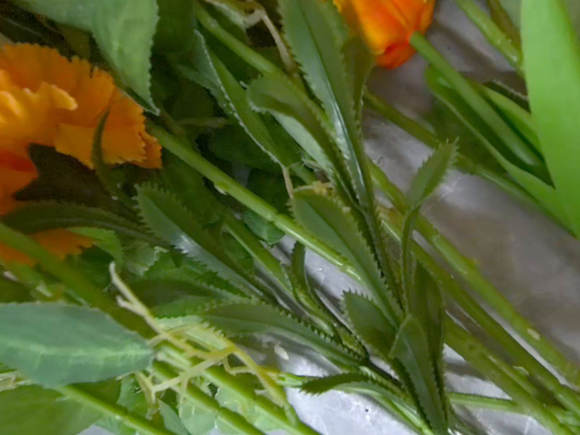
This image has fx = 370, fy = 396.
Depth to the spot at (59, 362), please. In cm, please. No need to be exact.
Answer: 12 cm
How far is the spot at (309, 367) from me, looking through this camera? In cm, please. No need to be exact.
Answer: 18 cm
What's the range from the camera to the spot at (389, 99)? In cm, please. No need to be exact.
Answer: 15 cm
Work out how far the spot at (150, 268) is from the camera's viewpoint. In cm, please. No need to be exact.
Answer: 15 cm
Does the spot at (563, 288) sit beyond the 20 cm mark from the camera? Reply YES or NO.
Answer: NO
How far is the spot at (407, 63) from me, looking through this camera? In cm, please. No need to be exact.
Answer: 15 cm
If I'm looking through this camera, how far away is the spot at (133, 175)? In cm, please. No need to be exact.
Answer: 15 cm
What's the as-the-crow-flies distance from the spot at (309, 367) to the spot at (407, 63)? In cm, please. No need to be exact.
Answer: 14 cm
